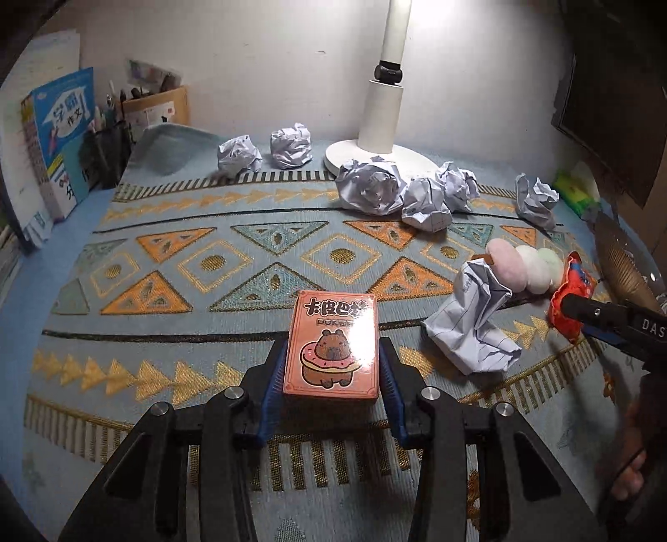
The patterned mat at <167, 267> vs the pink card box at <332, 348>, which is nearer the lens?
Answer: The pink card box.
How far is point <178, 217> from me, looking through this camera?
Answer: ~21.4 centimetres.
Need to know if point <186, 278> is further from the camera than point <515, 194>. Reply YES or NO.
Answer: NO.
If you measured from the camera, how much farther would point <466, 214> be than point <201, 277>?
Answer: ~9.6 centimetres.
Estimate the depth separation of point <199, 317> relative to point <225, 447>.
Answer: ~9.6 centimetres.
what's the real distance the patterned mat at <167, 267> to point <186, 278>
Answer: ~2.5 centimetres.
